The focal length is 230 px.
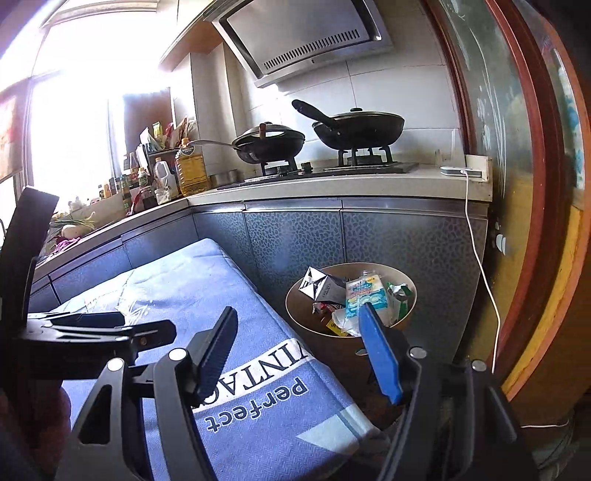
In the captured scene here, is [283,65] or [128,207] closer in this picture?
[283,65]

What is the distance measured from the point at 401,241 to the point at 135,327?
536 millimetres

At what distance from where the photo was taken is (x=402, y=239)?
50.6 cm

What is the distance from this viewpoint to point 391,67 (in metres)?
0.701

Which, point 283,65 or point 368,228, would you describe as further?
point 283,65

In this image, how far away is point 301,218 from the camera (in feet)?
2.144

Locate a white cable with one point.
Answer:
(480, 266)

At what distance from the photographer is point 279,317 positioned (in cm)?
27.6

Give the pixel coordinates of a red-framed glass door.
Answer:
[536, 185]

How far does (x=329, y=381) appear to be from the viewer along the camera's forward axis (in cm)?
18.7

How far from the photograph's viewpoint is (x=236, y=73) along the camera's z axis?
1117 millimetres

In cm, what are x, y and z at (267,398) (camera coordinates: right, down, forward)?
(-2.9, 13.6, 17.8)

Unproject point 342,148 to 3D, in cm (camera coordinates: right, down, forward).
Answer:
(15.0, -35.4, 70.6)

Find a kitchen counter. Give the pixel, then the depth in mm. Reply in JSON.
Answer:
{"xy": [332, 185], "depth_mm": 540}

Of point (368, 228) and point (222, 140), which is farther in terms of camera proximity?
point (222, 140)

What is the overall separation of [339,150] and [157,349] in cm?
81.6

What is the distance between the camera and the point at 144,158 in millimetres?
1057

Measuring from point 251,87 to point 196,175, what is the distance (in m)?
0.663

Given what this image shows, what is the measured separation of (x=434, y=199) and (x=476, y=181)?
4.28 inches

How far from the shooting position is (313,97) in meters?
0.975
